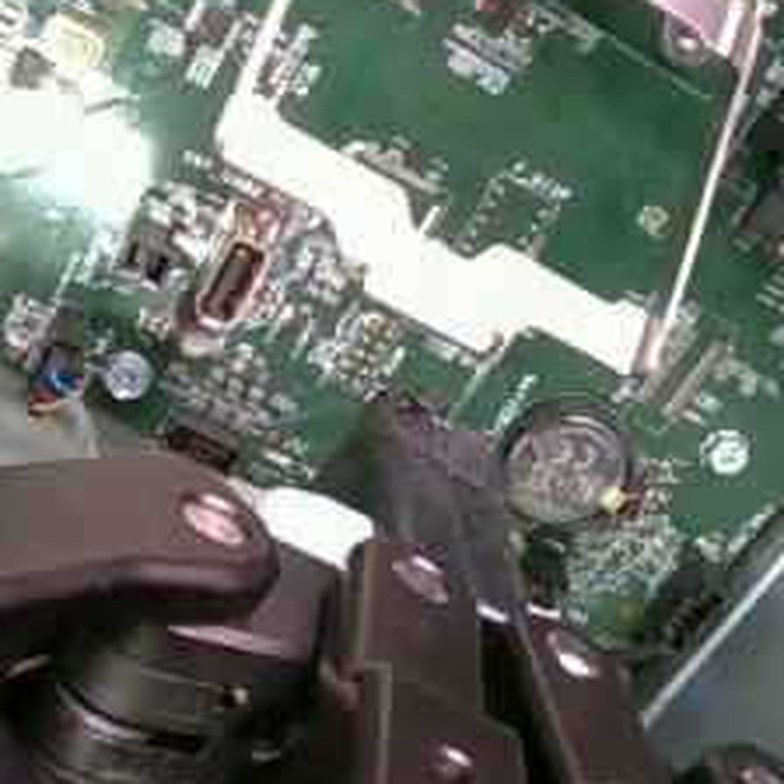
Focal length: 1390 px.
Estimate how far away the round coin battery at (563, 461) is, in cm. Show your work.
Physical size ≈ 2.3 cm
Edges: (563, 397), (563, 526)
Apparent size = 526 - 397 = 129 px
Depth = focal length × physical size / apparent size = 1390 × 2.3 / 129 = 24.8 cm
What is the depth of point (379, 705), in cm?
10.1
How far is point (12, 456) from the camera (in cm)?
24.8
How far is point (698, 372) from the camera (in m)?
0.227
